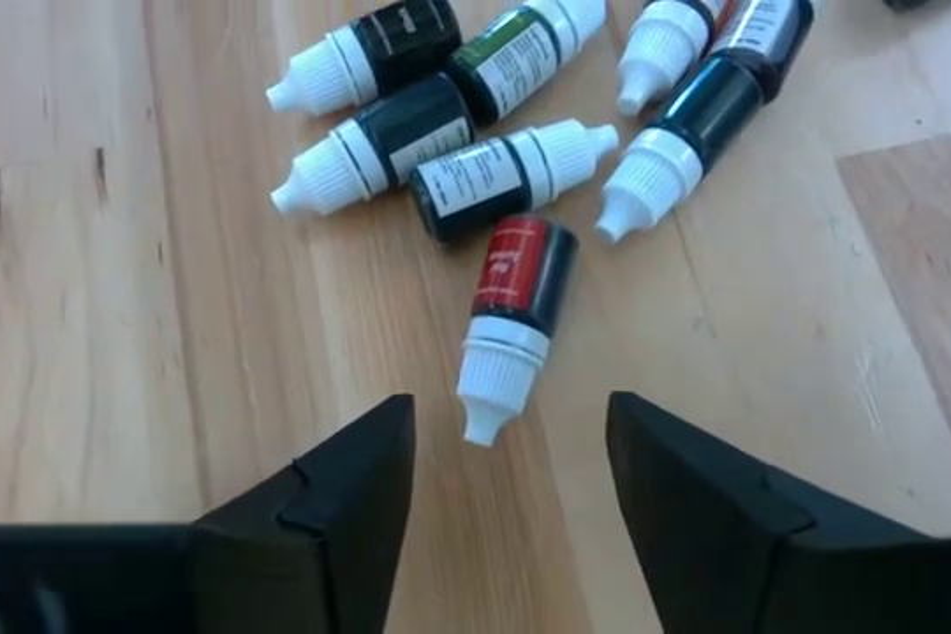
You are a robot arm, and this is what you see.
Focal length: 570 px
### Should the arm shift up or down, in the image from its camera, to be aimed at the small vial at (x=504, y=176)?
Up

### How far do the arm's fingertips sit from the red-labelled vial at (x=532, y=252)?
~1.4 inches

### how much further forward from the jaw tips to the small vial at (x=504, y=176)
~1.2 inches

